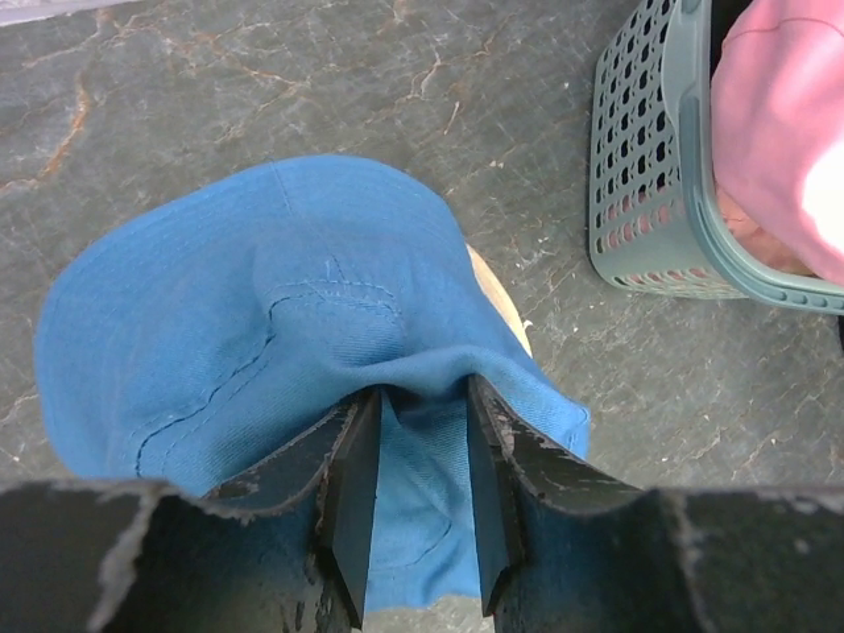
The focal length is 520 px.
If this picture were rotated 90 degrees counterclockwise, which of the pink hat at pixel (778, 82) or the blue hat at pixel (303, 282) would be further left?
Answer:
the pink hat
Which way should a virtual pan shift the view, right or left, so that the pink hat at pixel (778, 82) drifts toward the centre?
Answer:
right
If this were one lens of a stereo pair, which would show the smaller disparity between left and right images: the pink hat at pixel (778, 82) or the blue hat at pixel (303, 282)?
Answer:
the pink hat
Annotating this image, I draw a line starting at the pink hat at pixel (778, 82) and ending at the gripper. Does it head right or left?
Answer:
left
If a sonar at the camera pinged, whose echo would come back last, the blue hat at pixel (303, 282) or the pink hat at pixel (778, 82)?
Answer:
the pink hat
